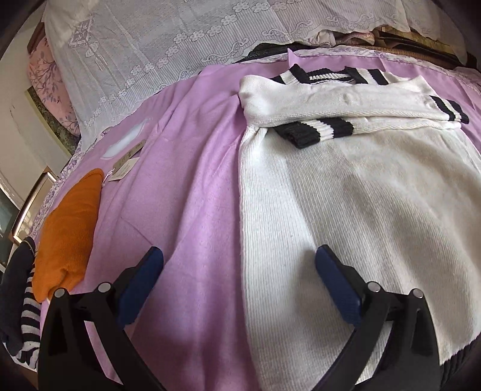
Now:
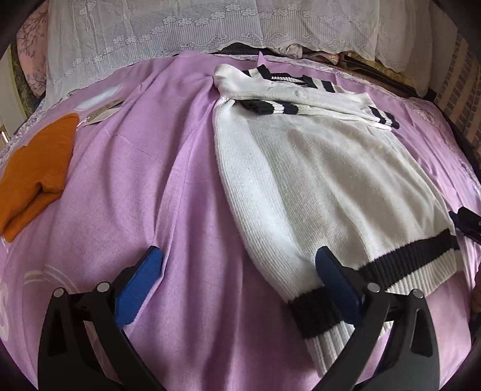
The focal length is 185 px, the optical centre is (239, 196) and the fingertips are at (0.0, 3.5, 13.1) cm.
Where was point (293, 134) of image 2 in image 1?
[351, 184]
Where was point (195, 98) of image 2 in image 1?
[211, 137]
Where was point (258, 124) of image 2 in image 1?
[300, 168]
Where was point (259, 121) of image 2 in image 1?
[302, 162]
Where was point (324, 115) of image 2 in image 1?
[388, 128]
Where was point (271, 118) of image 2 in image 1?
[318, 151]
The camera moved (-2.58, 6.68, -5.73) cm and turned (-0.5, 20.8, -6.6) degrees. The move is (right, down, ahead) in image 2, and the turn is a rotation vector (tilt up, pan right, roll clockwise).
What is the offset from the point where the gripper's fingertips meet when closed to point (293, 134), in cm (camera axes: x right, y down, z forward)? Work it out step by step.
In image 1: (351, 184)
Lens distortion: too large to triangulate
Depth ≈ 19.8 cm
Right of the camera ≈ 6.3 cm
Down from the camera ≈ -7.2 cm
From the fingertips = (right, down, depth) - fingertips = (6.3, -7.2, 19.8) - (0.0, 3.5, 13.1) = (6.3, -10.7, 6.7) cm
Would closing now pinch that exact spot? no
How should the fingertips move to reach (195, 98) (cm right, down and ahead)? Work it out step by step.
In image 1: (211, 137)
Lens distortion: too large to triangulate
Depth ≈ 23.1 cm
Right of the camera ≈ -6.2 cm
Down from the camera ≈ -13.9 cm
From the fingertips = (right, down, depth) - fingertips = (-6.2, -13.9, 23.1) - (0.0, 3.5, 13.1) = (-6.2, -17.4, 10.0) cm
Would closing now pinch that exact spot? no
